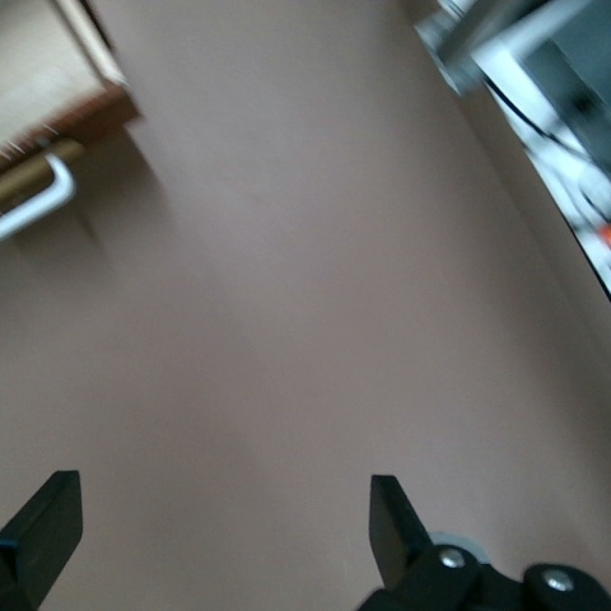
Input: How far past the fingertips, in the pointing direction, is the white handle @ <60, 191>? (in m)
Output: Roughly 0.259 metres ahead of the tips.
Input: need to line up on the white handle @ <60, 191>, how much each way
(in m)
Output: You'd go 0.154 metres left and 0.127 metres up.
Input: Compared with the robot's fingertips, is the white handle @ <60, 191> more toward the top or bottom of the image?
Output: The white handle @ <60, 191> is closer to the top edge than the robot's fingertips.
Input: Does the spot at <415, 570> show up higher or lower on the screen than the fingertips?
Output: The spot at <415, 570> is lower in the camera image.
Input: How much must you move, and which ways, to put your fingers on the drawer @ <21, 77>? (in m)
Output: Go 0.203 metres left, 0.233 metres up and 0.305 metres forward.
